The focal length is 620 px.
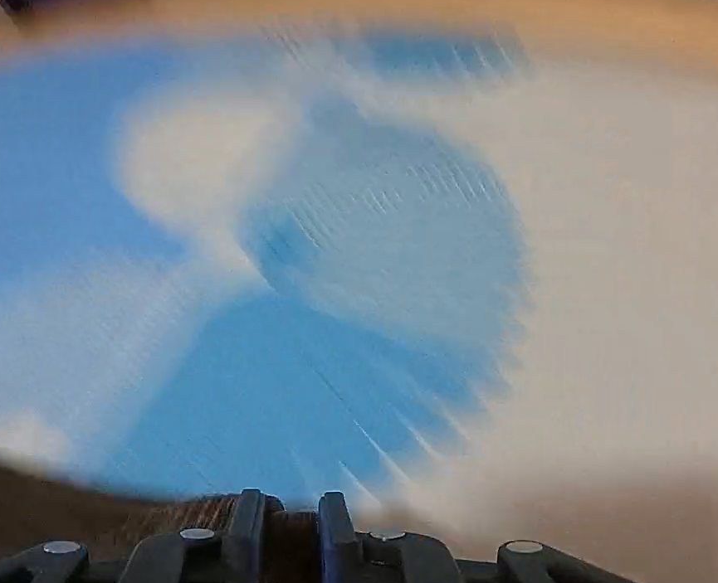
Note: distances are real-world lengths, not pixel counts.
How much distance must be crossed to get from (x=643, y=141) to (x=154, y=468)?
283 millimetres

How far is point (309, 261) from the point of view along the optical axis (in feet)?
0.943

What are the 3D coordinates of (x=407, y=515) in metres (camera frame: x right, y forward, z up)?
(0.017, 0.196, -0.074)

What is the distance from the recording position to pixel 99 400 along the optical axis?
0.854 feet

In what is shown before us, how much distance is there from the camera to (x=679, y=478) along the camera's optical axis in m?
0.182

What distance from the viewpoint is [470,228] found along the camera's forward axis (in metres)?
0.278

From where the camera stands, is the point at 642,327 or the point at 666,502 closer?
the point at 666,502

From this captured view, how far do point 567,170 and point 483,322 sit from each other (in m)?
0.103

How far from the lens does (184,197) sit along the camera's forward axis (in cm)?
34.8

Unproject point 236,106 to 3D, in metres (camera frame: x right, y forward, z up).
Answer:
(-0.080, 0.401, 0.126)

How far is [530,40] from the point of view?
0.374 metres

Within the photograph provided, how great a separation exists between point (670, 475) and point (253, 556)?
15.4 centimetres

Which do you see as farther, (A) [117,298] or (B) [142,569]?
(A) [117,298]

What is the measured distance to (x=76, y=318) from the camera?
0.303 metres

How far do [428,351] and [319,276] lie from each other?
0.067m

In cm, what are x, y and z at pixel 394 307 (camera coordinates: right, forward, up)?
(1.5, 25.7, -0.6)

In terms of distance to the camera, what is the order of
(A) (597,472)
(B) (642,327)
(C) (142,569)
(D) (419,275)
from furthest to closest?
(D) (419,275) → (B) (642,327) → (A) (597,472) → (C) (142,569)

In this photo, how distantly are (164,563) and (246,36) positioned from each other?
1.475ft

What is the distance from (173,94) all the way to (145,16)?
0.154 m

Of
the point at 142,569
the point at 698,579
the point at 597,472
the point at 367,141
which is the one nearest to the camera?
the point at 142,569

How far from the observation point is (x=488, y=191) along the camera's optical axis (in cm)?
29.2

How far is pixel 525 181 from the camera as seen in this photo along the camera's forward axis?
0.291m

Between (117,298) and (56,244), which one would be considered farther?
(56,244)
